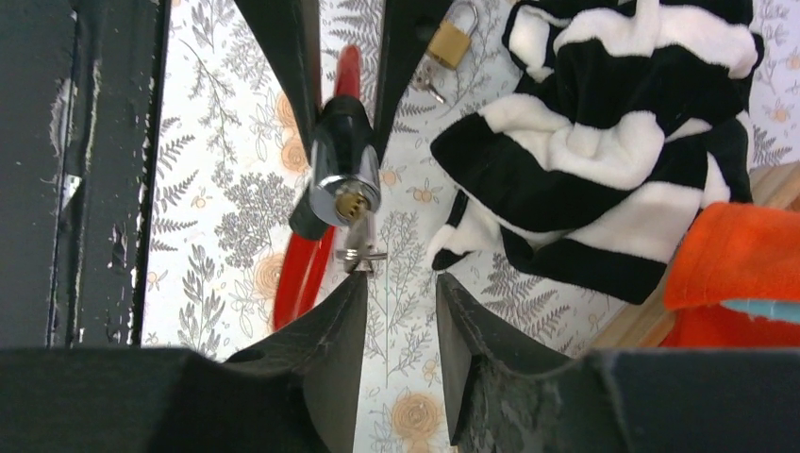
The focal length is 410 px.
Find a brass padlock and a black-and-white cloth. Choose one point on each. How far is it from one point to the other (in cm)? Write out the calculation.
Brass padlock: pixel (451, 41), depth ~ 36.0 cm
Black-and-white cloth: pixel (590, 162), depth ~ 28.3 cm
Difference in the image plane ~ 14.9 cm
Depth difference = 36.0 - 28.3 = 7.7 cm
Distance = sqrt(difference in the image plane**2 + depth difference**2) = sqrt(14.9**2 + 7.7**2) = 16.8 cm
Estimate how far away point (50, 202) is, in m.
0.324
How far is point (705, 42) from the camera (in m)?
0.290
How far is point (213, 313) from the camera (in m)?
0.342
